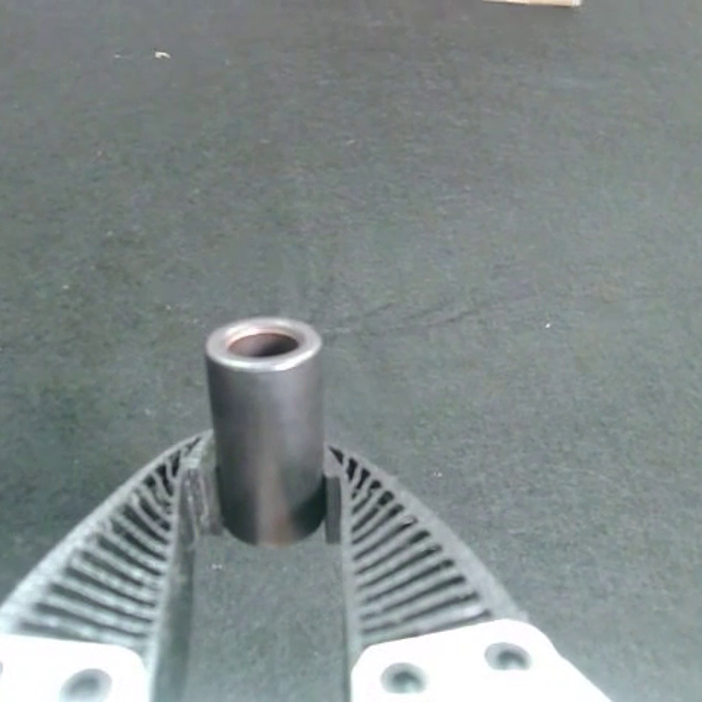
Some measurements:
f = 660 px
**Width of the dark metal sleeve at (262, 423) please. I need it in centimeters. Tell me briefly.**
Around 1.9 cm across.

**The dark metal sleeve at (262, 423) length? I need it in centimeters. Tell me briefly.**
It comes to about 4.1 cm.

